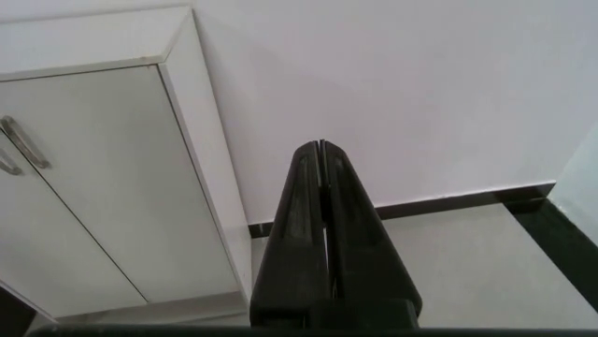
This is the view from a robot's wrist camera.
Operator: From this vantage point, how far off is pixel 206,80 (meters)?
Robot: Close to 0.687 m.
